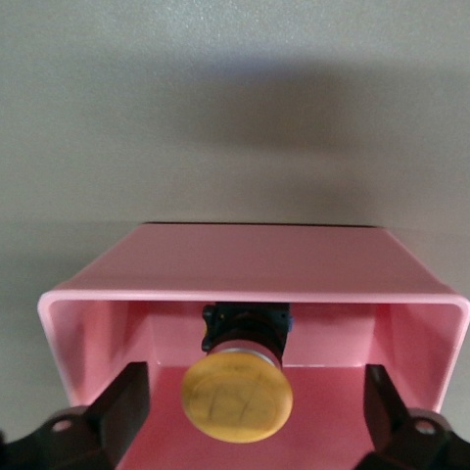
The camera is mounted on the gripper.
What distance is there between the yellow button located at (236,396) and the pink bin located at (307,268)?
2.0 in.

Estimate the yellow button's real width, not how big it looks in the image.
1.5 in.

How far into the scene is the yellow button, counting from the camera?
4.9 in.

